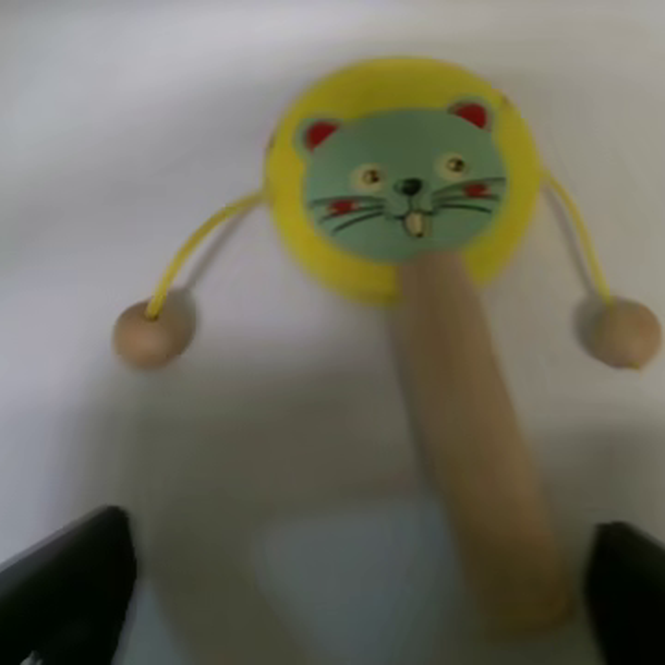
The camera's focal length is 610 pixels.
Should a person facing the camera turn right to look at the wooden handle at (470, 453)?
[1] yes [2] no
[2] no
Where should a robot be, right or left of the wooden handle at (470, 453), to pull it away from the side edge of the picture it's nearest?
[1] left [2] right
[1] left
